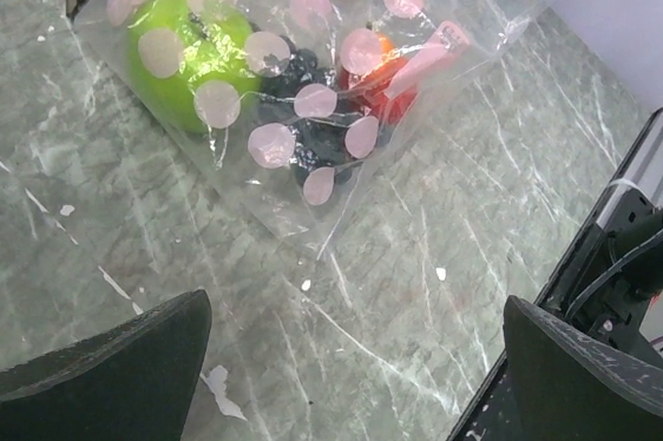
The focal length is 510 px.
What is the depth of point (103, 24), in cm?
30.1
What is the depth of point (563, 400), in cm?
10.1
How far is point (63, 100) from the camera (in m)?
0.31
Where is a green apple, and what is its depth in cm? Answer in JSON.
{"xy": [212, 31], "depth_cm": 28.2}
